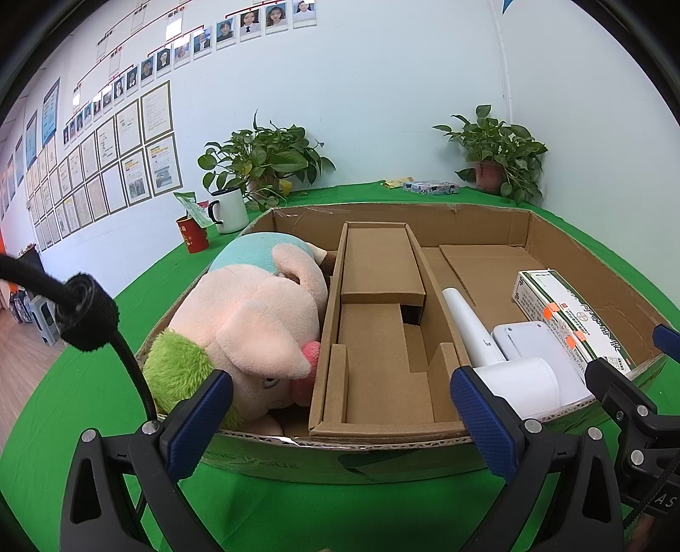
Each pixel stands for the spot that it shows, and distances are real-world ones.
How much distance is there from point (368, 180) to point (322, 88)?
471 millimetres

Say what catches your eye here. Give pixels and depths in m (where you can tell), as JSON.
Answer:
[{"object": "pink plush pig", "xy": [255, 327], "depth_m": 0.114}, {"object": "shallow cardboard box", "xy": [383, 209], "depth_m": 0.379}, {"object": "green-and-white medicine box", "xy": [569, 318]}, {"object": "white mug", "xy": [230, 209], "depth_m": 0.584}, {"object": "red cup", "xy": [193, 233], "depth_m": 0.494}, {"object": "cardboard insert", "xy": [378, 339], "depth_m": 0.178}]

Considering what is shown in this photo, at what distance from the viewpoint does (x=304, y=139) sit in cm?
94.3

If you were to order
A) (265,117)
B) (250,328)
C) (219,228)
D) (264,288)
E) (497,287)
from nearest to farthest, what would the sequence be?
(250,328), (264,288), (497,287), (219,228), (265,117)

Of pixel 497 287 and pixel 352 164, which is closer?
pixel 497 287

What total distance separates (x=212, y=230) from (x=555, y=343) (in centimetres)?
77.6

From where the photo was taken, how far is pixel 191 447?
0.07 meters

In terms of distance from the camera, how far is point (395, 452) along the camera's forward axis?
89 mm

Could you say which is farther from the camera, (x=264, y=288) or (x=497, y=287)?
(x=497, y=287)

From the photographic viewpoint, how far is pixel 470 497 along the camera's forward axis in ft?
0.35

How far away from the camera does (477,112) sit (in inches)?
31.97

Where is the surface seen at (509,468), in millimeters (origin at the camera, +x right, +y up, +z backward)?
(49, -51, -51)

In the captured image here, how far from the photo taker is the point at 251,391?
0.381 ft

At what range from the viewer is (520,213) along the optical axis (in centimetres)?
34.8

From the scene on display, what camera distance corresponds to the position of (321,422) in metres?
0.10

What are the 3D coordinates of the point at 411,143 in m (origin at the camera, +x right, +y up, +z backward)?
(0.308, 0.651, -0.960)

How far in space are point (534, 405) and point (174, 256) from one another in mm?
666

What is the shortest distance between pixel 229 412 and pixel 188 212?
52.5 centimetres
